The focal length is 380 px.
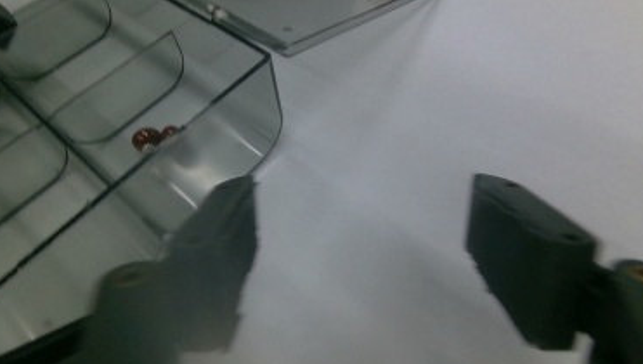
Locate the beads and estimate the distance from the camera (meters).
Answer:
[155,134], 0.153 meters

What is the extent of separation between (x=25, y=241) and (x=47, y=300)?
27 millimetres

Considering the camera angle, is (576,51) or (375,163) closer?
(375,163)

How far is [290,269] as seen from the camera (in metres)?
0.130

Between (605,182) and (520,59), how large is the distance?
0.066 metres

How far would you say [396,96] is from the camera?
163 mm

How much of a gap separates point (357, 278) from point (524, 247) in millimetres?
65

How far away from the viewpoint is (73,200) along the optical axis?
0.485 feet

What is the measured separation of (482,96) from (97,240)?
0.164 meters

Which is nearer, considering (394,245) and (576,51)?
(394,245)

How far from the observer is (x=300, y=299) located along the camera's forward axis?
12.5 centimetres

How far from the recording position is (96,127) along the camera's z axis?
0.539ft

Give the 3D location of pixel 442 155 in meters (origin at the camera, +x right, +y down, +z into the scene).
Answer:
(0.048, -0.011, 0.148)

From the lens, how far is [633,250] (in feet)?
0.410

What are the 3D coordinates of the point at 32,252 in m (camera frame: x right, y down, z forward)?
(-0.104, 0.025, 0.137)

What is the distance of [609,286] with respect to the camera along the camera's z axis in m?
0.060

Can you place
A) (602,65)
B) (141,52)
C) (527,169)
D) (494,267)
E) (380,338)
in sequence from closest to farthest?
(494,267), (380,338), (527,169), (602,65), (141,52)

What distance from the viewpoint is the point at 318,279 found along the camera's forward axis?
128 mm
